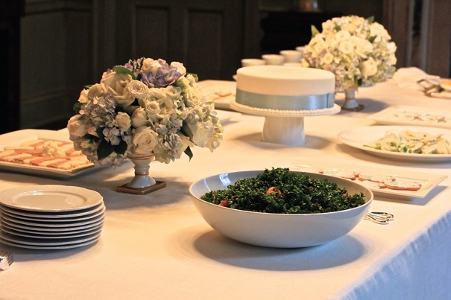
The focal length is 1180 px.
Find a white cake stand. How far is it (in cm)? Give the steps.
Location: (284, 123)
Endpoints: (230, 107), (338, 112)
Size in the image = √((338 − 230)² + (112 − 107)²) = 108 px
Actual size ≈ 30.1 cm
Distance from the camera = focal length × actual size ÷ size in the image = 1180 × 30.1 ÷ 108 = 328.9 cm
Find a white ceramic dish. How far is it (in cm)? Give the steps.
Location: (277, 222)
Endpoints: (195, 206), (358, 222)
Size in the image = √((358 − 195)² + (222 − 206)²) = 164 px
Actual size ≈ 32.1 cm
Distance from the camera = focal length × actual size ÷ size in the image = 1180 × 32.1 ÷ 164 = 231.0 cm
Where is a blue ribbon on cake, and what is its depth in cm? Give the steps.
Location: (285, 101)
Endpoints: (235, 99), (334, 102)
Size in the image = √((334 − 235)² + (102 − 99)²) = 99 px
Actual size ≈ 26.9 cm
Distance from the camera = focal length × actual size ÷ size in the image = 1180 × 26.9 ÷ 99 = 320.6 cm
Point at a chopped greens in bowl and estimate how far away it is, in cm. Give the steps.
Location: (279, 213)
Endpoints: (194, 204), (367, 210)
Size in the image = √((367 − 194)² + (210 − 204)²) = 173 px
Actual size ≈ 34.2 cm
Distance from the camera = focal length × actual size ÷ size in the image = 1180 × 34.2 ÷ 173 = 233.3 cm
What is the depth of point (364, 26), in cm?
383.3
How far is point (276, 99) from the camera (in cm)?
321.2
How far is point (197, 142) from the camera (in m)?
2.657
